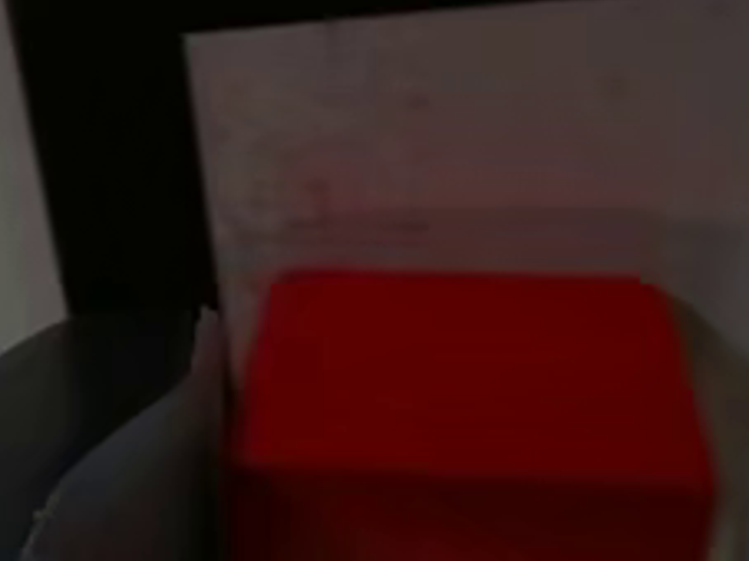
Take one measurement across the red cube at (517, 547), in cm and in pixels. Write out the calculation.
Real size ≈ 3.9 cm
Edge pixels: (229, 547), (707, 547)
Size in the image = 707 - 229 = 478 px
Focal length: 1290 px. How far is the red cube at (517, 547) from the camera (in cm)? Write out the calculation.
Distance = focal length · real size / size in the image = 1290 · 3.9 / 478 = 10.5 cm
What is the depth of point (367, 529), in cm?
10.9
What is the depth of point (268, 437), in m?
0.111
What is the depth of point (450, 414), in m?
0.113
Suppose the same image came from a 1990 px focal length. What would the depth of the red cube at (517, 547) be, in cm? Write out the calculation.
Distance = focal length · real size / size in the image = 1990 · 3.9 / 478 = 16.2 cm
